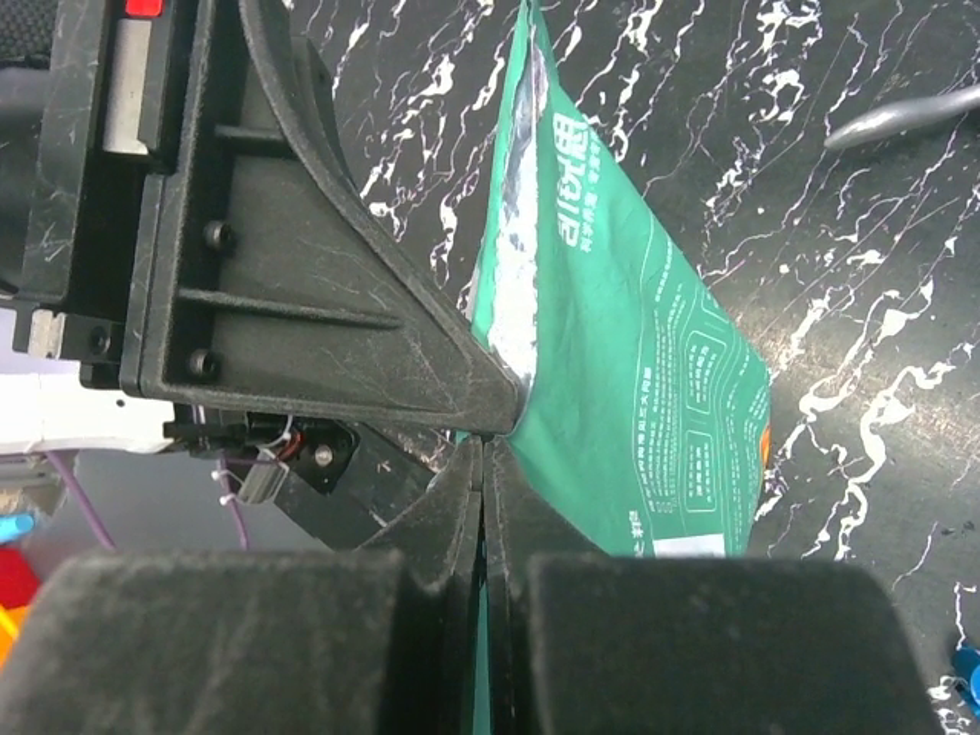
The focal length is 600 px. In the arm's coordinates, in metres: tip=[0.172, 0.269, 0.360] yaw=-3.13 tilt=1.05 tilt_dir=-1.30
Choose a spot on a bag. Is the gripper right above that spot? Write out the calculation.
Bag: at (640, 437)
Spot straight below the gripper: (672, 453)
Gap right in the image ≈ 0.030 m (measured in the arm's xy plane; from this camera angle, the point appears left of the landing spot)
Gap up in the image ≈ 0.005 m
Image right, in the arm's axes = (cos(yaw), sin(yaw)) = (cos(-3.13), sin(-3.13)) = (-1.000, -0.012)
Image up, in the arm's axes = (-sin(yaw), cos(yaw)) = (0.012, -1.000)
Move = gap right × image right + gap up × image up = 0.030 × (-1.000, -0.012) + 0.005 × (0.012, -1.000) = (-0.030, -0.005) m
Goal = tip + move = (0.172, 0.269) + (-0.030, -0.005) = (0.142, 0.264) m
Length of the move = √((-0.030)² + (-0.005)²) = 0.030 m
Lined up (within 0.02 m)? 0.030 ≥ 0.02, so no
